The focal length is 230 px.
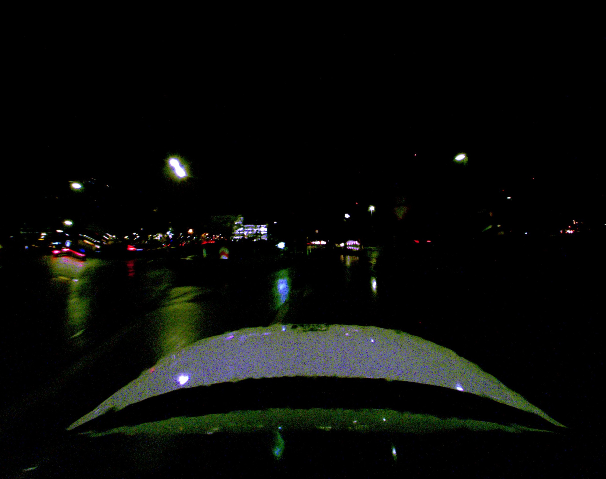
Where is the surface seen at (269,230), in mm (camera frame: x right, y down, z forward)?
(-5596, -1096, 34009)

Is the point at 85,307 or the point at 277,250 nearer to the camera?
the point at 85,307

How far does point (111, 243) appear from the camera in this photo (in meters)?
36.1

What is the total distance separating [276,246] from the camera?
33.4 metres

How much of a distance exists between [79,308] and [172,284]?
113 inches

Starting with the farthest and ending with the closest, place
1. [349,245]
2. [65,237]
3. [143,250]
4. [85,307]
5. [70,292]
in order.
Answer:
[65,237] > [349,245] > [143,250] > [70,292] > [85,307]

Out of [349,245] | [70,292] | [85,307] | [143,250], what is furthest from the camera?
[349,245]

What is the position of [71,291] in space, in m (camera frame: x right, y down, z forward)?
(-7.58, 1.67, 7.28)

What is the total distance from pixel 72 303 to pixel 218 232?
7462mm

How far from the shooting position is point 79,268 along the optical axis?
33489 millimetres

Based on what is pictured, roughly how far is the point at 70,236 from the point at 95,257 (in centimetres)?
418

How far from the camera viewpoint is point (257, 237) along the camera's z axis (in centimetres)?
3366

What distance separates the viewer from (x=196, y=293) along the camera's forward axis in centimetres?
678

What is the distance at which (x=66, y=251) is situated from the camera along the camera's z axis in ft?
99.2

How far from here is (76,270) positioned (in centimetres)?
3325

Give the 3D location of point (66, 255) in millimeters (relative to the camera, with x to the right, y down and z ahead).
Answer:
(-32006, 2320, 30132)

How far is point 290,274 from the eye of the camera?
985 cm

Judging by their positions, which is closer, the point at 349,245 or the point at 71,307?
the point at 71,307

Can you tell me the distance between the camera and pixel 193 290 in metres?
7.01

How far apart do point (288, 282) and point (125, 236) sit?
4129 cm

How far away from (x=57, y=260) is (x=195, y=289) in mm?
36738

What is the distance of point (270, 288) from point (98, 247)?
41.9 meters
